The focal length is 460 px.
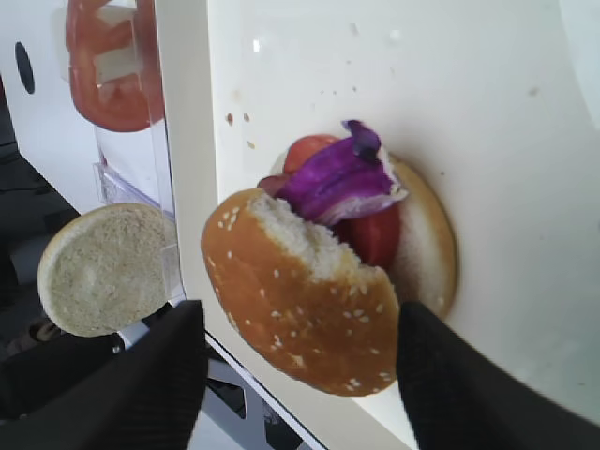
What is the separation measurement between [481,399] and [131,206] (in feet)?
0.86

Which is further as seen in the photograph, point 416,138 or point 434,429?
point 416,138

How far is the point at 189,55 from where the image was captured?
0.23 meters

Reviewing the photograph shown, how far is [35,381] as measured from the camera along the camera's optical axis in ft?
1.33

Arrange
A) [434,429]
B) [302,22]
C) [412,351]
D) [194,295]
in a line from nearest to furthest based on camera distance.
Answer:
[434,429]
[412,351]
[302,22]
[194,295]

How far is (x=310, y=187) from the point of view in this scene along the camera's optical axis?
15.2cm

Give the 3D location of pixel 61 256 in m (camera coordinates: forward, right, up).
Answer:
(0.272, -0.142, -0.027)

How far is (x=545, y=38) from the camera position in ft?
0.39

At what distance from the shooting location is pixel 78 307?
0.29m

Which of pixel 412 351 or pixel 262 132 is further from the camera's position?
pixel 262 132

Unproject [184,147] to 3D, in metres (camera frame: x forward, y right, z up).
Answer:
(0.253, -0.065, 0.035)

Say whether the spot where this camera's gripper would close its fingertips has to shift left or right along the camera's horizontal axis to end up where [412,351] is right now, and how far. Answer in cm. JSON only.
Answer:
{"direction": "right", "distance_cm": 2.2}

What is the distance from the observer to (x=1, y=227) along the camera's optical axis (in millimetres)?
2754

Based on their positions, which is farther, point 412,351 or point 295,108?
point 295,108

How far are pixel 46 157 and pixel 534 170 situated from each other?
22.69 inches

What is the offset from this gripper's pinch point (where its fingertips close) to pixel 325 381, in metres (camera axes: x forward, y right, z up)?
(0.031, 0.008, -0.023)

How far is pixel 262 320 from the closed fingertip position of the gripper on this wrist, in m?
0.03

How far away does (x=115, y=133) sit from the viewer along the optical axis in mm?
368

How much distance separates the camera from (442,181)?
6.11 inches

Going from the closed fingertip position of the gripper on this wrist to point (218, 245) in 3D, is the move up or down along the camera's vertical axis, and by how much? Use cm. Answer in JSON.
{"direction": "up", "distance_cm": 2.1}

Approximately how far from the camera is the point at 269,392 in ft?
0.80

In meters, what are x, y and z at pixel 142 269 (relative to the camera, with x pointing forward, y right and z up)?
(0.309, -0.108, -0.039)

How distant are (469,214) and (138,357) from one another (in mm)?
110

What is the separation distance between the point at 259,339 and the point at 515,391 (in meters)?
0.10

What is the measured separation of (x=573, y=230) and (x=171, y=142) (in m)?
0.19

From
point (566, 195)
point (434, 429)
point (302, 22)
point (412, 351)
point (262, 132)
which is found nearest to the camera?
point (434, 429)

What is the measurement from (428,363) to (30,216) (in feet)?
10.59
